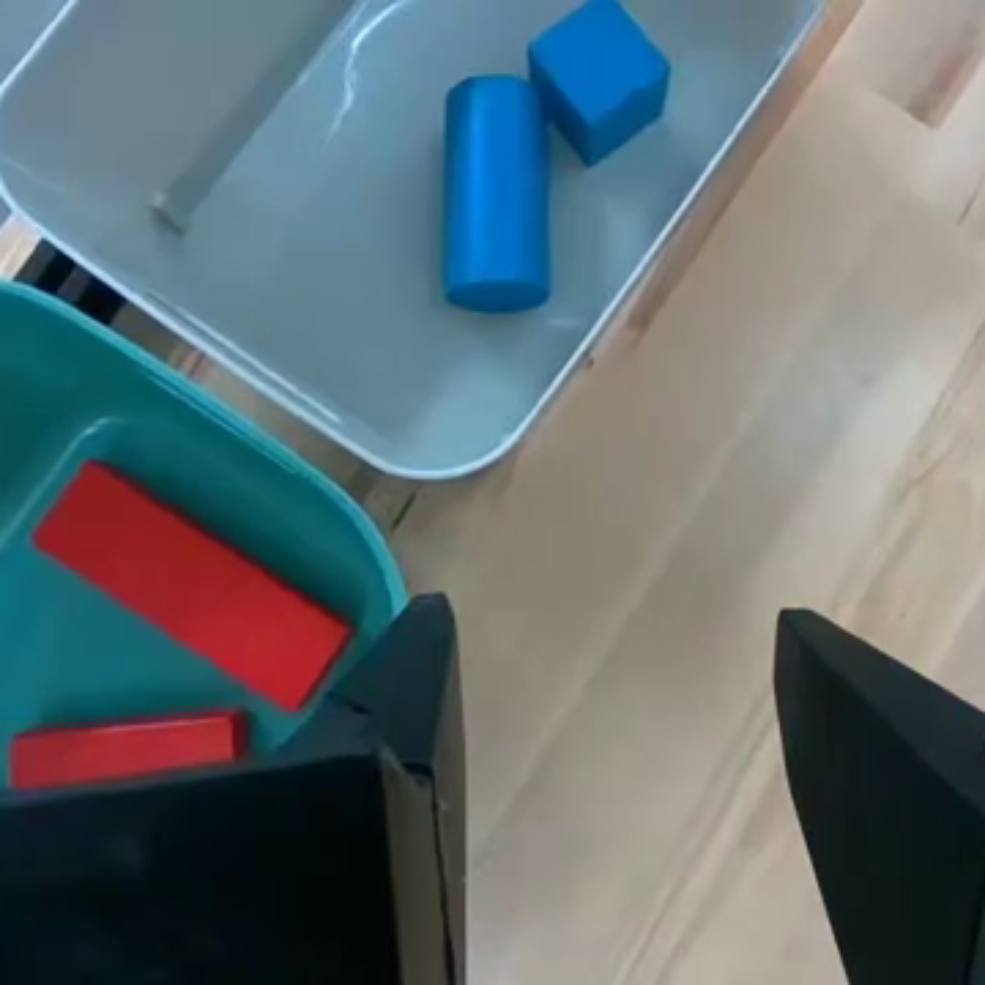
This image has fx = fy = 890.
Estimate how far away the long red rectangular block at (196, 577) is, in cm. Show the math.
Real span ~ 3.0 cm
Endpoints: (162, 631), (220, 542)
Span in pixels = sqrt((220 - 162)**2 + (631 - 542)**2) = 106 px
Distance = focal length * real span / span in pixels = 890 * 3.0 / 106 = 25.2 cm
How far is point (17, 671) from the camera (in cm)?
25.7
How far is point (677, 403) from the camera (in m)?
0.277
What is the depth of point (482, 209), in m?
0.250
